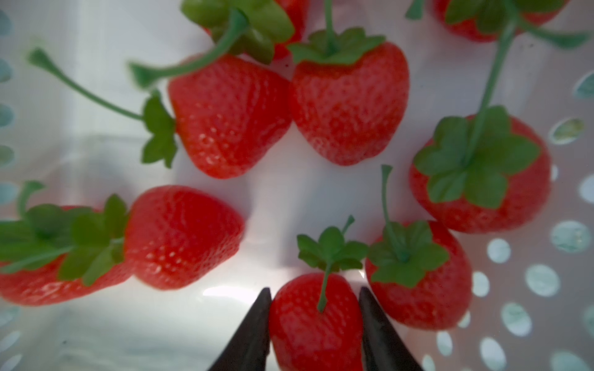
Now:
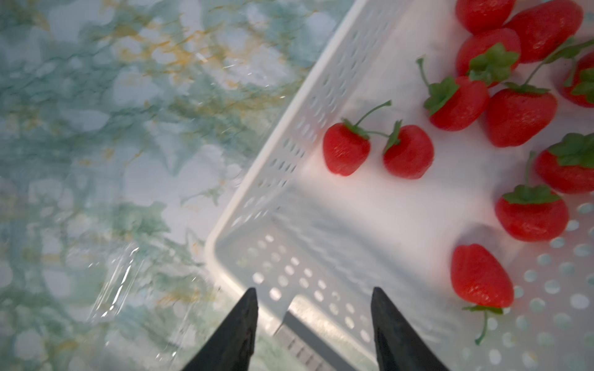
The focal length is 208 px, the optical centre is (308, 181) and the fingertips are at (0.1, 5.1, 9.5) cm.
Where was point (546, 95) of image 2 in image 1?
[378, 55]
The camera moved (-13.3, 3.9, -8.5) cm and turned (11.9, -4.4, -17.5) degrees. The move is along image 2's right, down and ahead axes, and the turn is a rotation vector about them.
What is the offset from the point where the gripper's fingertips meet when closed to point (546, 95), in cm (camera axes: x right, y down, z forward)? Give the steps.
Same point in image 1: (378, 55)
Lens distortion: small
With the camera's turn undone = (378, 55) rotated by (-11.9, 4.4, 17.5) degrees = (416, 131)
Disparity in x = 416 - 546 = -130 px
Pixels from centre = 416 - 308 = 108 px
Depth = (focal length * move right - pixels from centre * move ahead) / disparity = (208 * (-13.3) - 108 * (-8.5)) / (-130) = (-2766.4 - (-918)) / (-130) = -1848.4 / (-130) = 14.2 cm
Right of the camera: about 16.4 cm
Down from the camera: about -5.5 cm
Offset = (right, down, depth) - fingertips = (16.4, -5.5, 14.2) - (0.1, 5.1, 9.5) = (16.3, -10.6, 4.7) cm
Is that point where the fingertips would close? no
